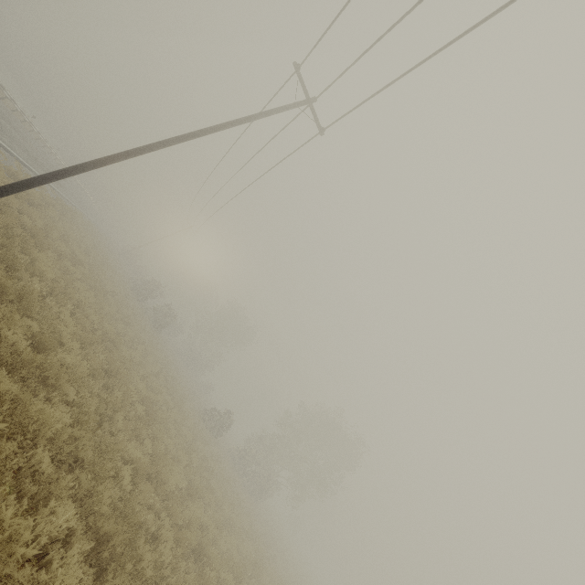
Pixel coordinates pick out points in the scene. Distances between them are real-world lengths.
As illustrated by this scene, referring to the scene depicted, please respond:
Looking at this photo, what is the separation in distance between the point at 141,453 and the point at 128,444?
2.39ft

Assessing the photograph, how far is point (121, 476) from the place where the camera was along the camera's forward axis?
6664 millimetres

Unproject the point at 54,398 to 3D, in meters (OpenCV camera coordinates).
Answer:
(-5.04, 2.26, 6.20)

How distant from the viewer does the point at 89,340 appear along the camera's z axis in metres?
9.52

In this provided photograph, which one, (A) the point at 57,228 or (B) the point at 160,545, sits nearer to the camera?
(B) the point at 160,545

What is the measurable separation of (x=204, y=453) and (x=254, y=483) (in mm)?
15447

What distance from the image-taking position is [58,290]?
31.5 ft

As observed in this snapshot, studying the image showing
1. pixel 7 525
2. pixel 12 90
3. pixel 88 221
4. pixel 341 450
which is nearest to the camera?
pixel 7 525

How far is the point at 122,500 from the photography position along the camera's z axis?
6781 millimetres

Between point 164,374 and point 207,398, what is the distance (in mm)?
32227

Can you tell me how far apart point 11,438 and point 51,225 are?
12963 millimetres

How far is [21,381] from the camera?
5520 millimetres

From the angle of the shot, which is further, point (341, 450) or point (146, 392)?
point (341, 450)

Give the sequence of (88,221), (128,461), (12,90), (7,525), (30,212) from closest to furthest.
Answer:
1. (7,525)
2. (128,461)
3. (30,212)
4. (88,221)
5. (12,90)

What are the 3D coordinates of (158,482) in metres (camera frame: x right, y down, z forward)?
(-3.88, 5.50, 8.48)

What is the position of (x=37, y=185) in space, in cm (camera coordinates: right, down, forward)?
(-765, -322, 876)

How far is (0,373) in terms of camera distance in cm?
475

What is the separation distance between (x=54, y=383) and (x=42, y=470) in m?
2.06

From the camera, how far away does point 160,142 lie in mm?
10062

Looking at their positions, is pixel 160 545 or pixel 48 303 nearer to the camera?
pixel 160 545

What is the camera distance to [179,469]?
37.0ft
